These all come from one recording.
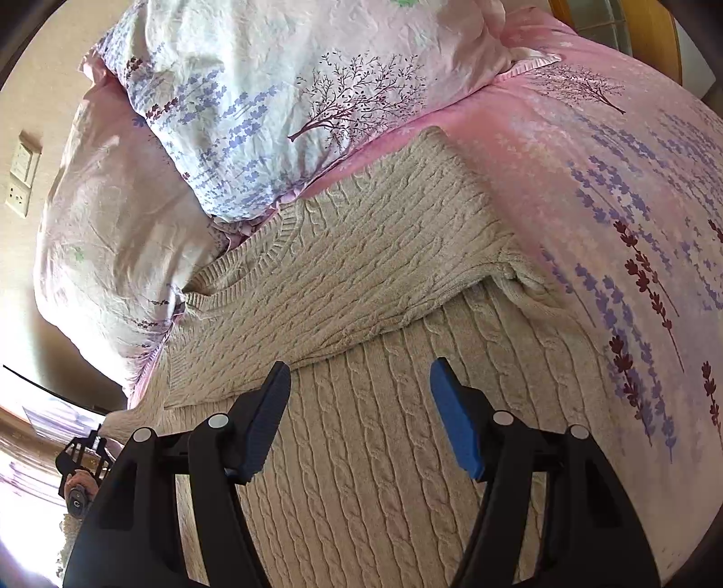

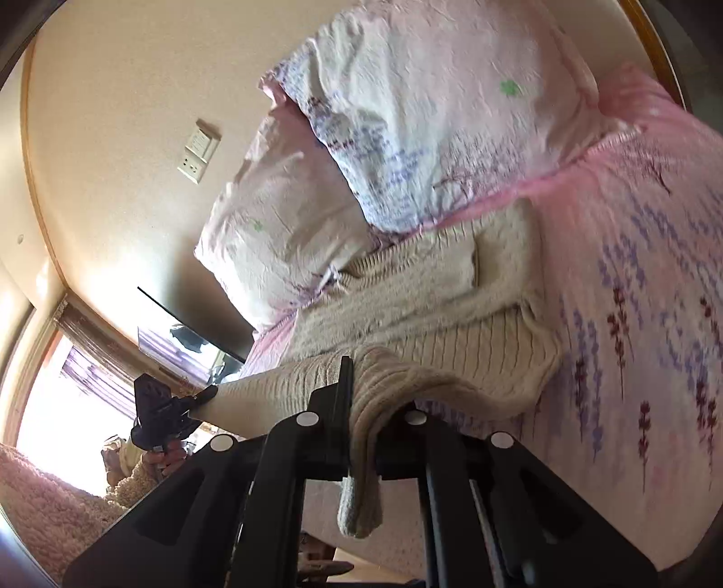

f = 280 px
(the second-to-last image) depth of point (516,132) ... 7.0 in
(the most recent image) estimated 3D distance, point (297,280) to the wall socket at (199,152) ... 16.6 in
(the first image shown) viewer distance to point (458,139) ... 8.3 in
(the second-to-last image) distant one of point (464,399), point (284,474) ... Point (284,474)
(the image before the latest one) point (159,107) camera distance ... 7.3 in
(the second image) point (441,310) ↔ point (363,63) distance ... 14.0 in
